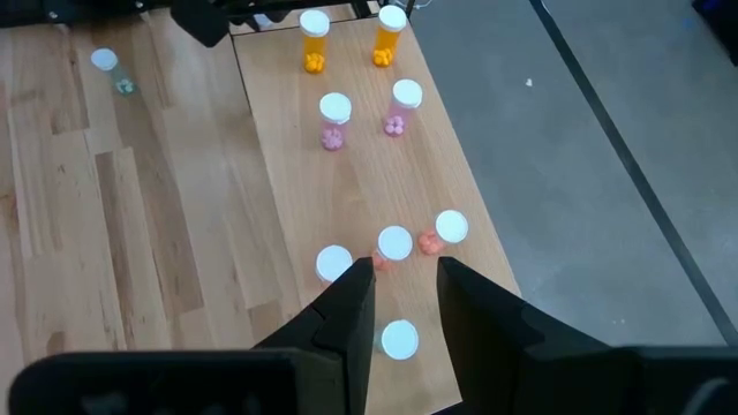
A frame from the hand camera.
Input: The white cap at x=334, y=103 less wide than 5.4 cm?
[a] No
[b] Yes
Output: [b]
